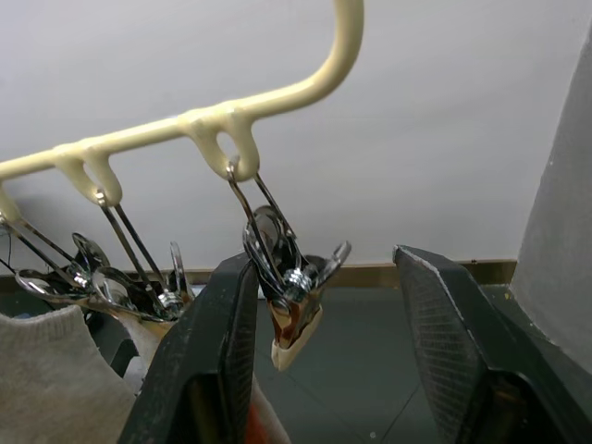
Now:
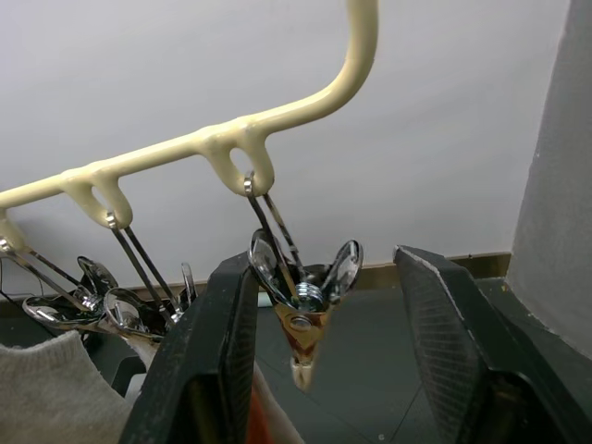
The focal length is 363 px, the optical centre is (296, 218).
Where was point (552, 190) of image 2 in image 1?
[563, 199]
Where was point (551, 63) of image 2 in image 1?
[572, 69]
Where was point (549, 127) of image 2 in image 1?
[565, 134]
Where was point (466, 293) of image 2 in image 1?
on the gripper
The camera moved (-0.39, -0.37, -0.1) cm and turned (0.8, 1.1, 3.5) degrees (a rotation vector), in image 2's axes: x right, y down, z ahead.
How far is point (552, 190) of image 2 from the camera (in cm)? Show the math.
Match in image 1: (563, 199)
Lens distortion: small
Corrected for the turn = (563, 199) rotated by (-0.8, -1.1, -3.5) degrees = (551, 188)
Disparity in y = 188 - 190 = -2 px, too small to triangulate
Depth by eye ≈ 75.6 cm
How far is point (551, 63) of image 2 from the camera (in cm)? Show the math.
Match in image 1: (572, 69)
Lens distortion: small
Corrected for the turn = (572, 69) rotated by (-0.8, -1.1, -3.5) degrees = (550, 61)
Disparity in y = 61 - 63 = -2 px, too small to triangulate
Depth by eye ≈ 69.5 cm
